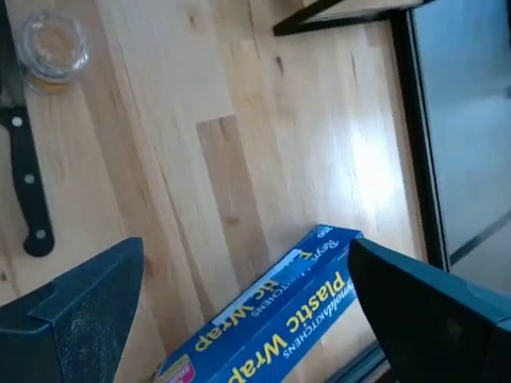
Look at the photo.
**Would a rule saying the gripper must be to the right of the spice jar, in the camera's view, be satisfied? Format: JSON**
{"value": "yes"}

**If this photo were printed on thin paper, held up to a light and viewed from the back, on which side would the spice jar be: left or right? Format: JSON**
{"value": "right"}

